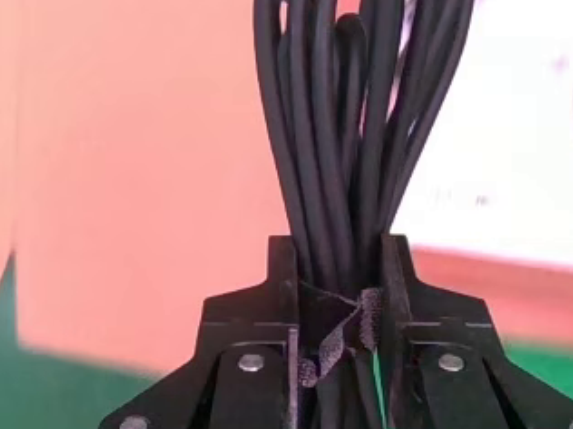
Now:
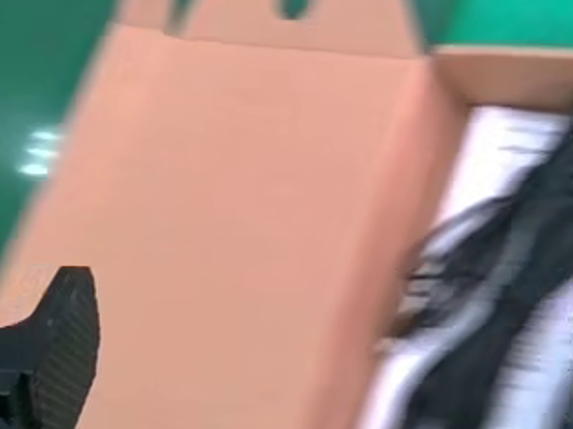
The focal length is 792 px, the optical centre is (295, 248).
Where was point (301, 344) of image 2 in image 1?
hidden
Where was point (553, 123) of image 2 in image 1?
out of view
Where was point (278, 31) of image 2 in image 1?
out of view
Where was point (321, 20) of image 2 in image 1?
out of view
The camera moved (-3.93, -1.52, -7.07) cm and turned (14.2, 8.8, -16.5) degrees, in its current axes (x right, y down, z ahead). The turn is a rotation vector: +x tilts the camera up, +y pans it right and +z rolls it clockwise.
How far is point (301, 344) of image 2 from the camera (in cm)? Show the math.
Same point in image 1: hidden, so can't triangulate
Depth ≈ 39.7 cm
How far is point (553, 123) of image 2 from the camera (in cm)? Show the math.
Same point in image 1: out of view, so can't triangulate
Depth ≈ 40.9 cm
